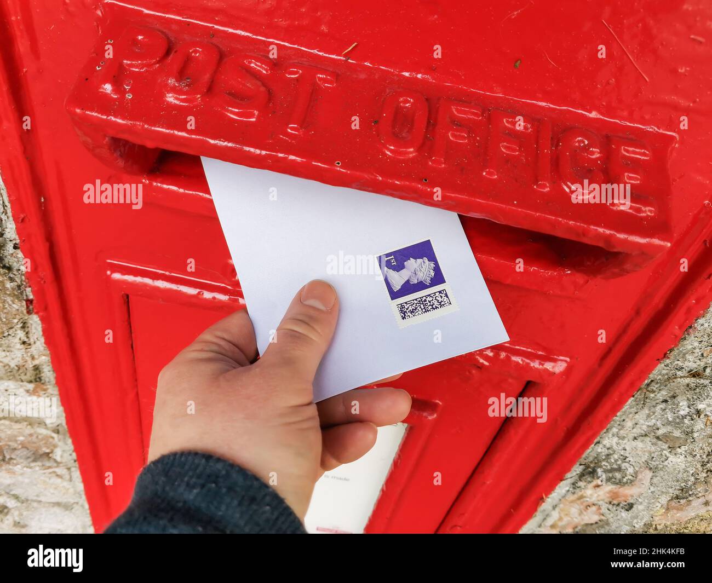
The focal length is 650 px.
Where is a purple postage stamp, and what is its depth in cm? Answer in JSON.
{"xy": [415, 283], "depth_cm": 31.7}
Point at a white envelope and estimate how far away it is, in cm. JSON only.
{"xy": [358, 271], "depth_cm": 32.2}
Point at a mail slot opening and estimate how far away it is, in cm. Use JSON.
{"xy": [481, 236], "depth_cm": 32.1}
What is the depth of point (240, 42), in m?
0.289
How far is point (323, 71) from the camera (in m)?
0.283
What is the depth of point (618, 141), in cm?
28.4
